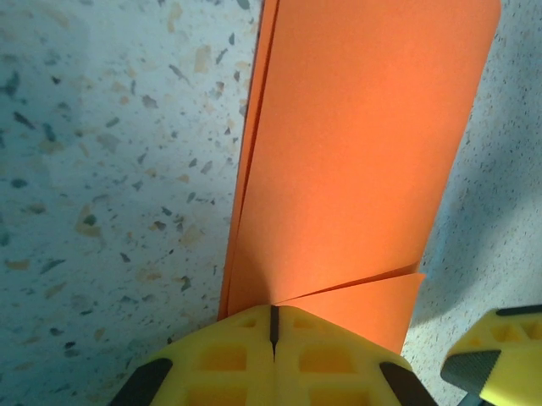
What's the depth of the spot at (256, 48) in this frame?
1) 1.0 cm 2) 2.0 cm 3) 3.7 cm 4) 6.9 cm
4
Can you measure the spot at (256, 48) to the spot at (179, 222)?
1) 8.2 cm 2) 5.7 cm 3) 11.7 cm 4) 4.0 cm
4
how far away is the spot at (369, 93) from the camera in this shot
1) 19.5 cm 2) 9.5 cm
2
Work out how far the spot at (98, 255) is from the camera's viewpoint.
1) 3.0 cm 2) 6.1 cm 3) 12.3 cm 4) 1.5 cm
2
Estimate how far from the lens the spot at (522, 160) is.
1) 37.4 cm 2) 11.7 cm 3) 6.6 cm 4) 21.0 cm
4
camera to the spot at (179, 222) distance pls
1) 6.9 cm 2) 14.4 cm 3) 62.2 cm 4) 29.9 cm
1
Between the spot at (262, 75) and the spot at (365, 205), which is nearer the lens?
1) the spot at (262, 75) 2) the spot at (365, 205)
1
